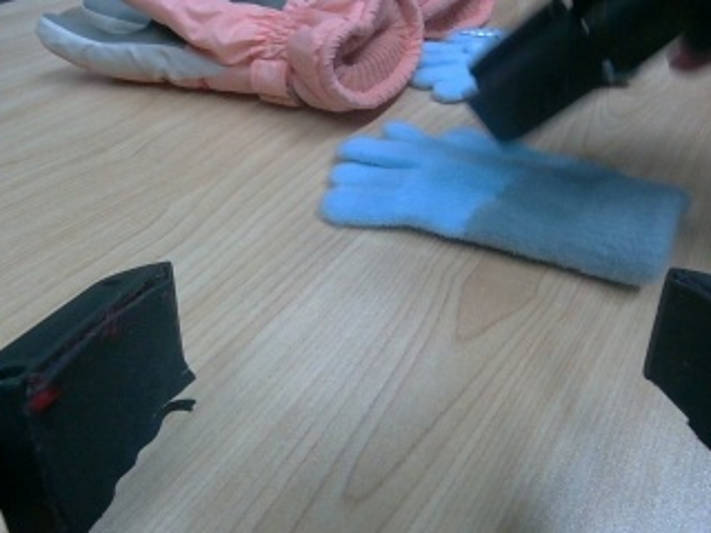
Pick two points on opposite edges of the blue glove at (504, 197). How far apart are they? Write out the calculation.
Real size ≈ 13.0 cm
Edge pixels: (337, 163), (675, 233)
Size in pixels = √((675 − 337)² + (233 − 163)²) = 345 px
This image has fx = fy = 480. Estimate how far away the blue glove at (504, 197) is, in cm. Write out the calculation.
Distance from the camera = focal length × real size / size in pixels = 480 × 13.0 / 345 = 18.1 cm
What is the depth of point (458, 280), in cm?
16.8
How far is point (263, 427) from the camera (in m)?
0.129
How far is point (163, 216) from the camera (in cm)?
19.5
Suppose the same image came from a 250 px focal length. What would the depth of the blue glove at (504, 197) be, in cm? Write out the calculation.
Distance from the camera = focal length × real size / size in pixels = 250 × 13.0 / 345 = 9.4 cm
